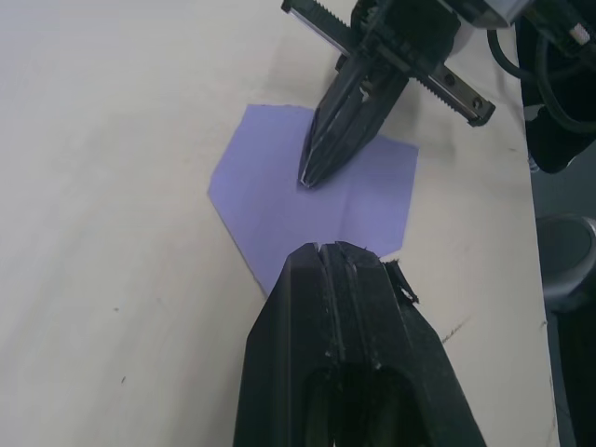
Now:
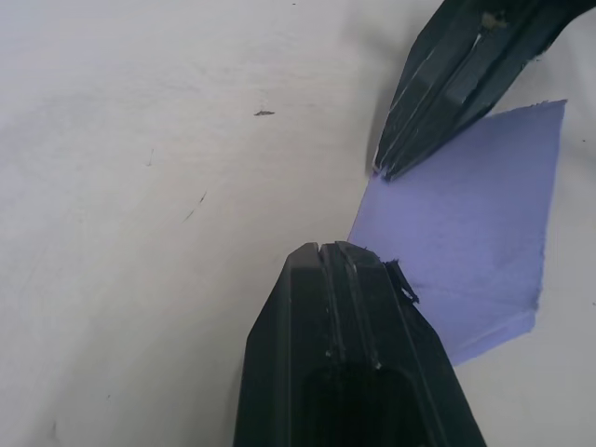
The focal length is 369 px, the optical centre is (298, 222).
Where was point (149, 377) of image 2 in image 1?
[207, 290]
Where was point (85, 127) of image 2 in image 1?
[144, 152]
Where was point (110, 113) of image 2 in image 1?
[158, 142]
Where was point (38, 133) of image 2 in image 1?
[115, 157]
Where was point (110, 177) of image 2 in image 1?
[167, 185]
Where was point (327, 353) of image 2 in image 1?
on the gripper
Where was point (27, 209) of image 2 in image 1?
[121, 206]
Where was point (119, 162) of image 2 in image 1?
[171, 175]
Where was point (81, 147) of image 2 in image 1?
[144, 166]
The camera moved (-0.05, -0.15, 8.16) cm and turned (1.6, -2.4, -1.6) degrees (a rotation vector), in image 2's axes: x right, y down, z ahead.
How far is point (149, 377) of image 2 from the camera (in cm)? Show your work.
Match in image 1: (207, 290)
Lens distortion: small
Corrected for the turn = (207, 290) rotated by (-1.6, 2.4, 1.6) degrees = (221, 298)
Shift in y = 298 − 377 = -79 px
Pixels from centre = 298 − 222 = 76 px
Depth = (focal length × move down − pixels from centre × move ahead) / shift = (369 × (-0.15) − 76 × 8.16) / (-79) = (-55.35 − 620.16) / (-79) = -675.51 / (-79) = 8.6 cm
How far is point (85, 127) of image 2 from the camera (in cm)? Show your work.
Match in image 1: (144, 152)
Lens distortion: small
Corrected for the turn = (144, 152) rotated by (-1.6, 2.4, 1.6) degrees = (164, 160)
Shift in x = 164 − 85 = 79 px
Pixels from centre = 164 − 298 = -134 px
Depth = (focal length × move right − pixels from centre × move ahead) / shift = (369 × (-0.05) − (-134) × 8.16) / 79 = (-18.45 − (-1093.44)) / 79 = 1074.99 / 79 = 13.6 cm
